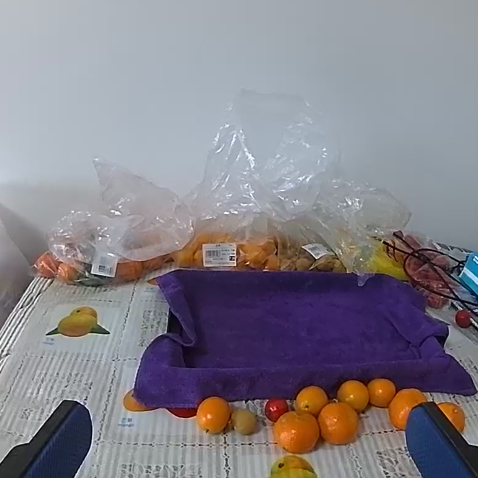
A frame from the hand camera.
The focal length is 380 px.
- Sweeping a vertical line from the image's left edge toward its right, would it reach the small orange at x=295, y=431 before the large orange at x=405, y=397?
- yes
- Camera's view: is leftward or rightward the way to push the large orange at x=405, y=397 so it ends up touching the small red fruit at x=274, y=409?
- leftward
